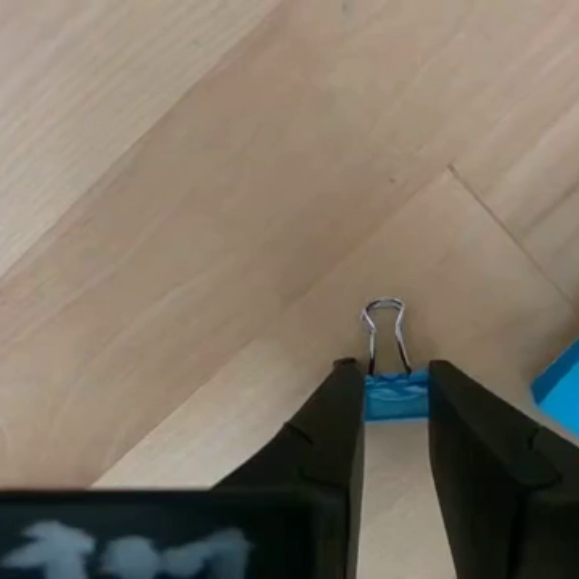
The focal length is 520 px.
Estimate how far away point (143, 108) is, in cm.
10.5
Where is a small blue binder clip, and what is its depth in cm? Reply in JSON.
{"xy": [396, 391], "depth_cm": 10.7}
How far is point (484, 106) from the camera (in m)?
0.102
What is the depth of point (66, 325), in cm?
11.2
